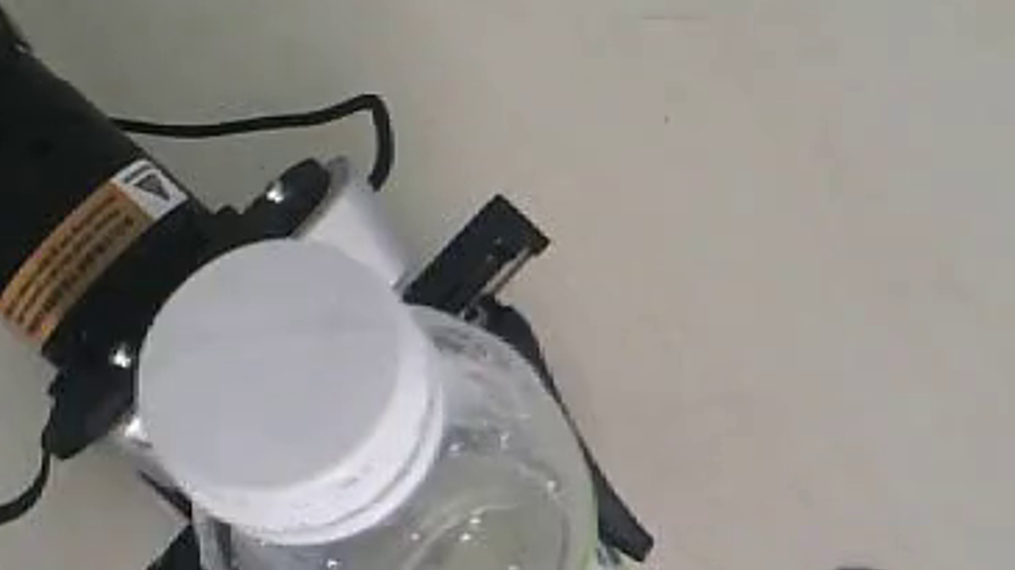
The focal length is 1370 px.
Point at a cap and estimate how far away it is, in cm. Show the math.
Location: (290, 379)
Opposite edges: (182, 284), (397, 498)
Size in pixels = sqrt((397 - 182)^2 + (498 - 284)^2) = 303 px
Real size ≈ 4.2 cm
Distance = focal length * real size / size in pixels = 1370 * 4.2 / 303 = 19.0 cm
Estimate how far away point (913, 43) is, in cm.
44.9
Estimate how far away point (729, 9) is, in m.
0.468
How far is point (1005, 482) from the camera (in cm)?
38.7
